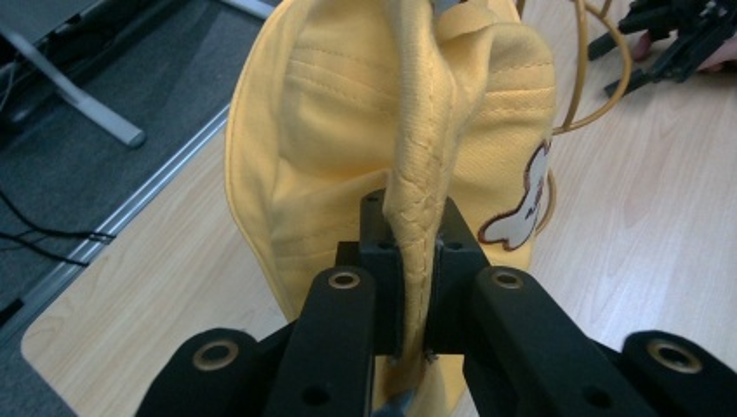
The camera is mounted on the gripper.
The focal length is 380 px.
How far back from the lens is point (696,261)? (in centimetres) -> It's 35.0 cm away.
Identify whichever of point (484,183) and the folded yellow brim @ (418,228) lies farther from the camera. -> Point (484,183) is more distant.
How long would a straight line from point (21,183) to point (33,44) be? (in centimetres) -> Best guess: 48.2 cm.
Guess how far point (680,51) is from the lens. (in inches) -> Roughly 15.5 in.
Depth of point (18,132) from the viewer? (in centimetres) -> Around 144.7 cm.
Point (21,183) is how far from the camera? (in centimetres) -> 132.8 cm.
